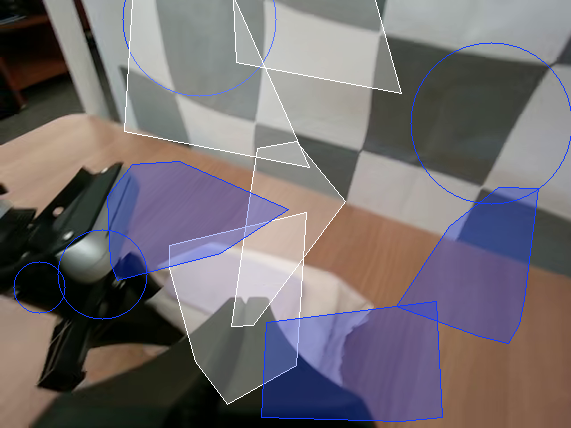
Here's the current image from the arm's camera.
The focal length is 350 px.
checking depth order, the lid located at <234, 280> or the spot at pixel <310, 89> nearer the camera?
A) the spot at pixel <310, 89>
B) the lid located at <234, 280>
B
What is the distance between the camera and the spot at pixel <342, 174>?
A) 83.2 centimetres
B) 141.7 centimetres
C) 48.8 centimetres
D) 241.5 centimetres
C
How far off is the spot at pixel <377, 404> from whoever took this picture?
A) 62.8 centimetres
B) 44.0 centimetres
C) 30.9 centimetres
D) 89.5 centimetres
C
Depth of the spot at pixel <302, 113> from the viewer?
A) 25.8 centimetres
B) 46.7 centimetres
B
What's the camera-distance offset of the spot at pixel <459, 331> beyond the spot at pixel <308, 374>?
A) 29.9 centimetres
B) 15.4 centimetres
A
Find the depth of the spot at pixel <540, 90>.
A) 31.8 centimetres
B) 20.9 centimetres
A
